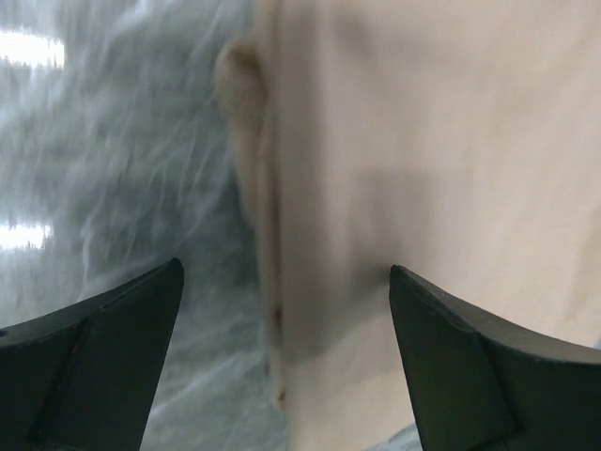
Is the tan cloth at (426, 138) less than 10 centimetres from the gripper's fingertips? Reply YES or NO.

YES.

